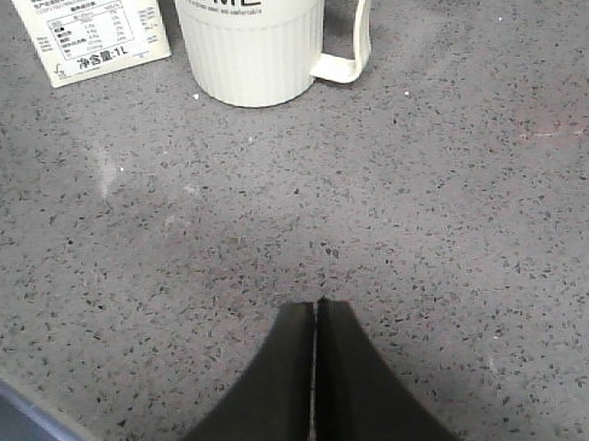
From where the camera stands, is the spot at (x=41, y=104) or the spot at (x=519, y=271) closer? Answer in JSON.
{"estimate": "spot at (x=519, y=271)"}
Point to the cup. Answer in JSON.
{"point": [253, 13]}
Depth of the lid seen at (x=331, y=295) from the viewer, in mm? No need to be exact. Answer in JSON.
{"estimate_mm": null}
